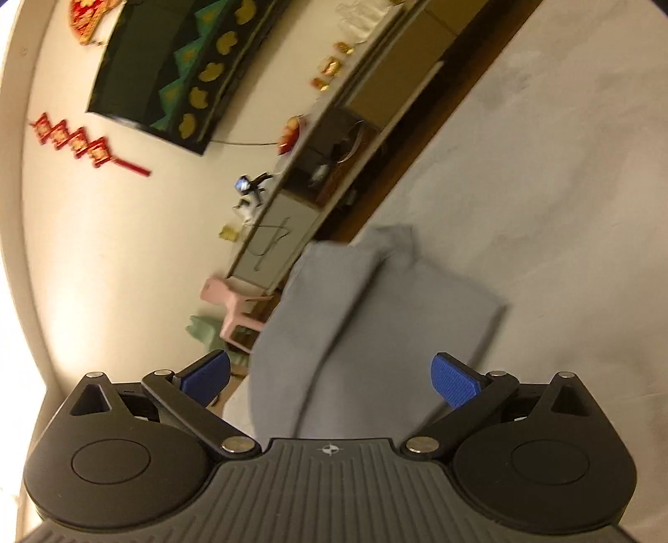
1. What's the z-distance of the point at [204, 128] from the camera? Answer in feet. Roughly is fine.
5 feet
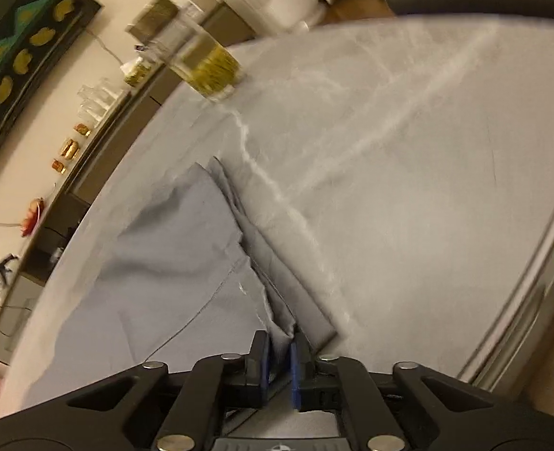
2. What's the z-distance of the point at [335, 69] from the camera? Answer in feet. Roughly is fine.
1 foot
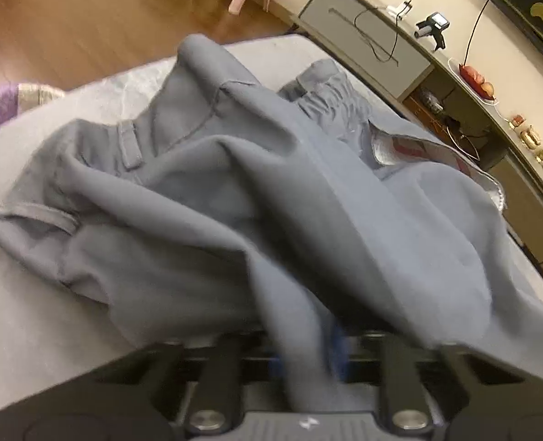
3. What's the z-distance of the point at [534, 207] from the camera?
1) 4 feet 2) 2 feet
1
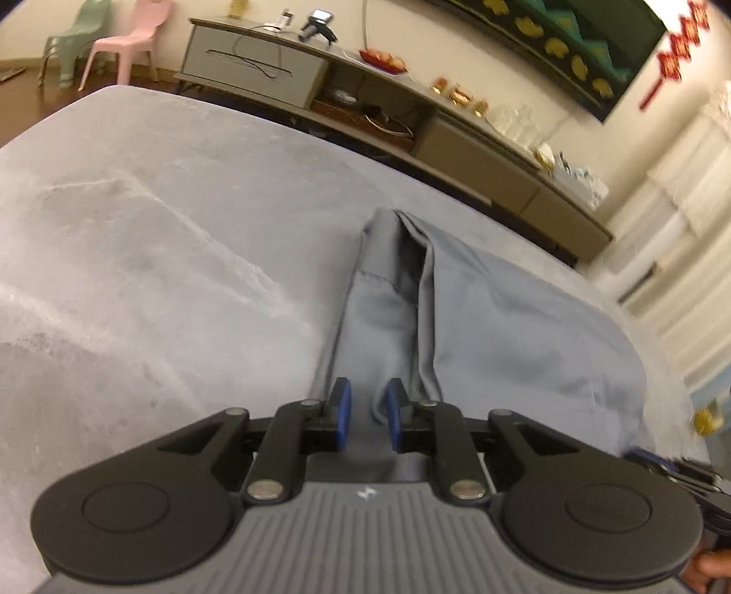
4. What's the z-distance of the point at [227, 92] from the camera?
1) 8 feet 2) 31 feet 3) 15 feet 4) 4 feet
4
